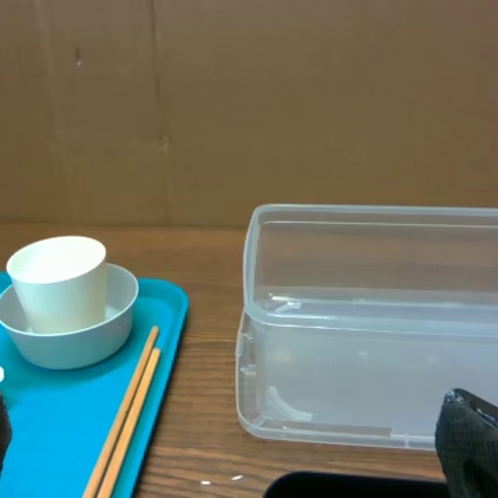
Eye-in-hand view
**Question:** On which side should I place a label so it stays clear of the white cup, right or left?
**Answer:** Right

**Question:** Which direction of camera yaw, right or left, would bring the bowl at pixel column 78, row 347 closer to the middle of the image?
**Answer:** Left

**Question:** Pushing the bowl at pixel column 78, row 347 from its right side in the image, would it travel toward the middle or the edge of the photo?
**Answer:** The edge

